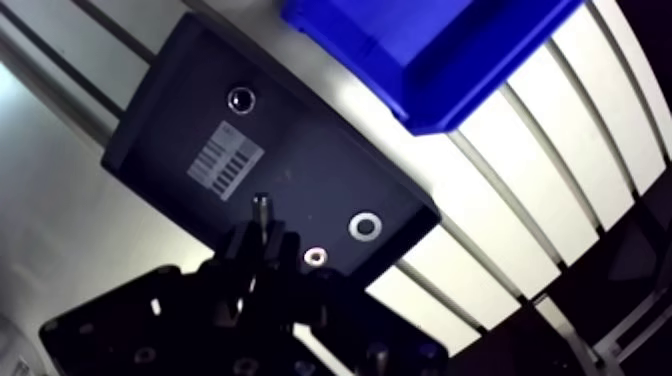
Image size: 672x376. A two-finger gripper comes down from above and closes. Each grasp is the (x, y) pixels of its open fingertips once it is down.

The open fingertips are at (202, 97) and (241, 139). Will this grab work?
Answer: No

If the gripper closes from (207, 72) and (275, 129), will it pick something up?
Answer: Yes

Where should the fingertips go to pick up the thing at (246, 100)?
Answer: [[224, 75], [264, 118]]

